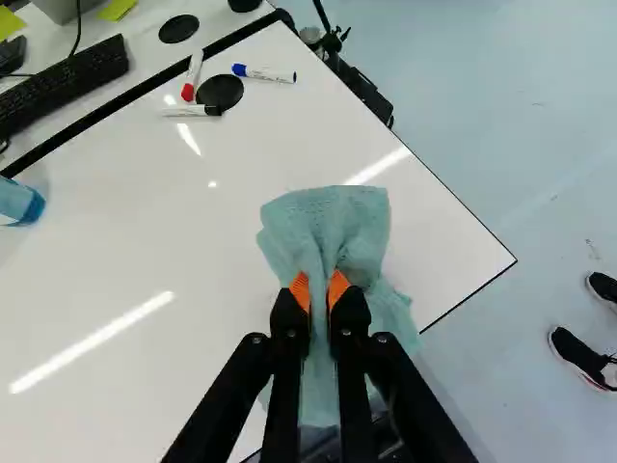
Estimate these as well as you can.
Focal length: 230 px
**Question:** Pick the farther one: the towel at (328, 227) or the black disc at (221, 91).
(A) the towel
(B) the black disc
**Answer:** (B)

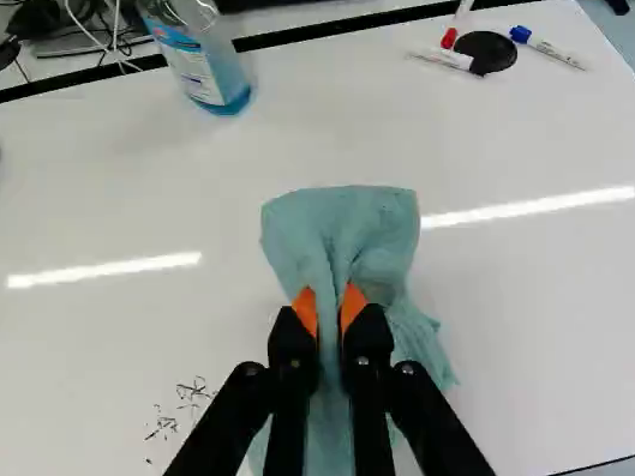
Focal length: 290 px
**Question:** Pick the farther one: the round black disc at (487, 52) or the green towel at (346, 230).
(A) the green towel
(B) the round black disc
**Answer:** (B)

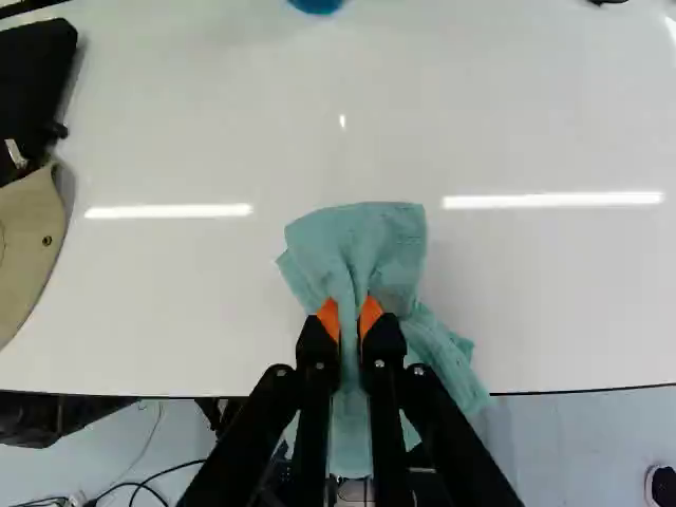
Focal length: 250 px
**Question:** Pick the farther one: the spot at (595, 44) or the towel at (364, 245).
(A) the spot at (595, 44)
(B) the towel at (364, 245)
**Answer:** (A)

